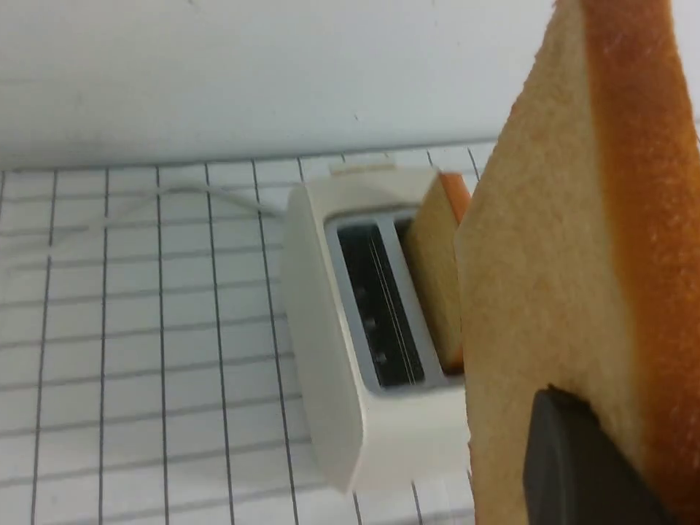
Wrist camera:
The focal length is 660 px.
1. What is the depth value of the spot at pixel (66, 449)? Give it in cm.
approx. 50 cm
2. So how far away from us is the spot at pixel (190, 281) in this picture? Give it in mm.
approx. 597 mm
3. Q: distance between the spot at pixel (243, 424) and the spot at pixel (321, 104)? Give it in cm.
approx. 34 cm
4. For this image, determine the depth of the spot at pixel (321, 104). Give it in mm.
approx. 691 mm
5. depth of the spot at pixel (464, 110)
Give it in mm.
approx. 733 mm
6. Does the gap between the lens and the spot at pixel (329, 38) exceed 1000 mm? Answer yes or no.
no
